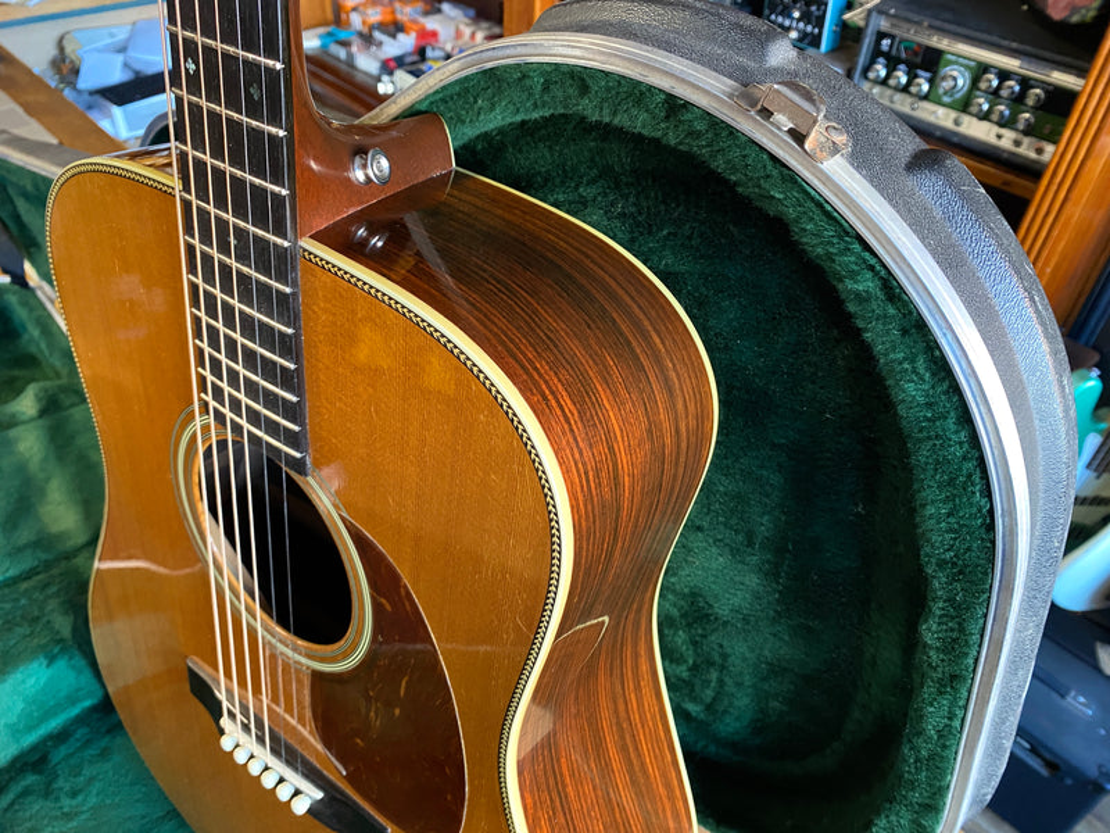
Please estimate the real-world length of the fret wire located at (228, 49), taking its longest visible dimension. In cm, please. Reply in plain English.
The longest visible dimension of the fret wire located at (228, 49) is 4.6 cm.
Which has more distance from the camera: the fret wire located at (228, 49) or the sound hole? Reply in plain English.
Ranking the sound hole and the fret wire located at (228, 49) by depth, the farther comes out as the sound hole.
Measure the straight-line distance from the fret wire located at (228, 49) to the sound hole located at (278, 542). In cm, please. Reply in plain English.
Taking depth into account, the fret wire located at (228, 49) and the sound hole located at (278, 542) are 24.6 cm apart.
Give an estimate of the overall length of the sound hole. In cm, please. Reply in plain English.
The longest measurement of the sound hole is around 11.4 cm.
